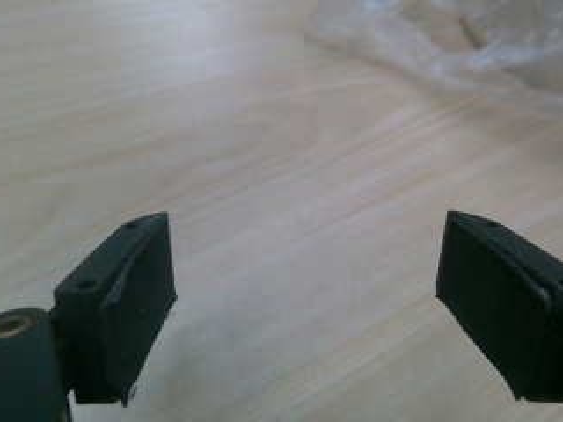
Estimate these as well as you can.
Is pixel (212, 287) less than 100 millimeters out from the lens?
a) Yes b) No
=> b) No
I need to know which is nearer the camera, pixel (64, 338) or pixel (197, 155).
a) pixel (197, 155) b) pixel (64, 338)
=> b) pixel (64, 338)
How much distance separates the camera from pixel (542, 27)?
a) 390 millimeters b) 189 millimeters
=> b) 189 millimeters
